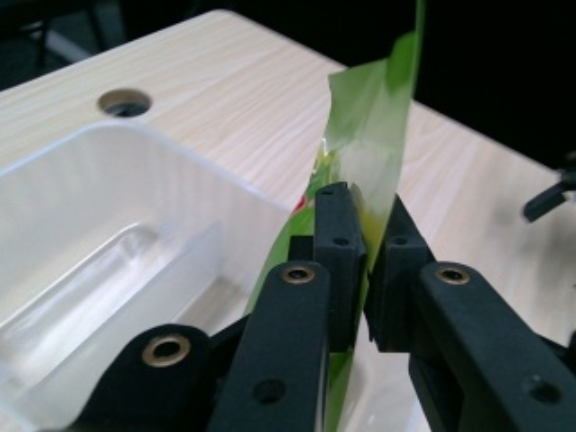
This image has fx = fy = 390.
Does this frame include the tub?
Yes.
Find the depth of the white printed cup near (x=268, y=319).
The camera can't see the white printed cup from here.
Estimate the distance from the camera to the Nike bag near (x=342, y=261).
There isn't a Nike bag in this view.
